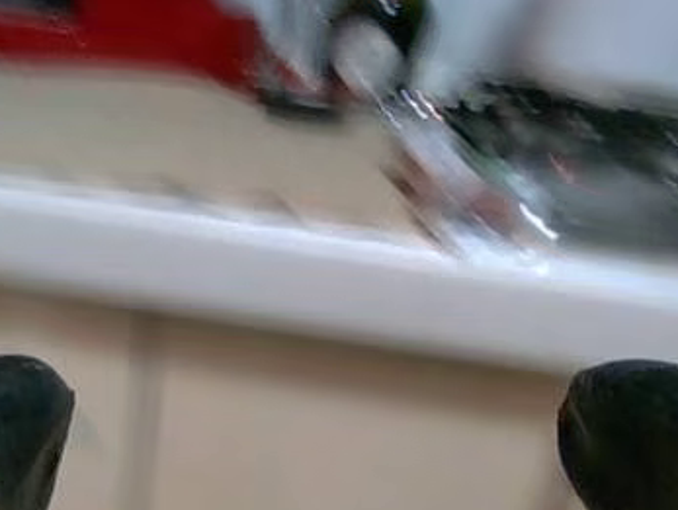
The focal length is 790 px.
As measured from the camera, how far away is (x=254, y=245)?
304 mm

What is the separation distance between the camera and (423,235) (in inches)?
13.00

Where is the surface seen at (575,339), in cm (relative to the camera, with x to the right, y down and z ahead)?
(9.0, 3.3, 31.2)

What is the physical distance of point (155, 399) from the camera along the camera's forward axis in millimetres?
333

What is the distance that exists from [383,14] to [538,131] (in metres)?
0.197

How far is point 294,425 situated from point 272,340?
42 mm

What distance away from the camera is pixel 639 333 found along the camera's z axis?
313 millimetres

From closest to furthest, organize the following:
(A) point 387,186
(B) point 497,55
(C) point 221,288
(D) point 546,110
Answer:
(C) point 221,288
(A) point 387,186
(D) point 546,110
(B) point 497,55

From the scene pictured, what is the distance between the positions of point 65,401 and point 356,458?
26.0 cm

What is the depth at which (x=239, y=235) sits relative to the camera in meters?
0.305

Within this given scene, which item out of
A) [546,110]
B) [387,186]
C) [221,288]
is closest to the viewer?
[221,288]

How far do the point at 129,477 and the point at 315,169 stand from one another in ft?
0.593

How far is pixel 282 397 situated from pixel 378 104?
0.391m

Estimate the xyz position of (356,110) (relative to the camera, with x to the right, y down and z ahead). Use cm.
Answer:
(1.2, -11.3, 64.0)

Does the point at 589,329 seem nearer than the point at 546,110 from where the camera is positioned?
Yes

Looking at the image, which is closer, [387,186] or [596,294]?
[596,294]

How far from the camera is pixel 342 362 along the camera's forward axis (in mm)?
326

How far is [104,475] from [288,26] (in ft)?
1.679

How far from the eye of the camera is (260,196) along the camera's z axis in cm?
34.9

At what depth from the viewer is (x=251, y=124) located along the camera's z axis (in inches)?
20.34

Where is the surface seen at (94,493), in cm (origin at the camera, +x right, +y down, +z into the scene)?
(-11.4, 11.1, 35.0)

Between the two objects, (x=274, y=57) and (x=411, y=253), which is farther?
(x=274, y=57)

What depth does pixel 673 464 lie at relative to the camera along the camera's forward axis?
3.23 inches
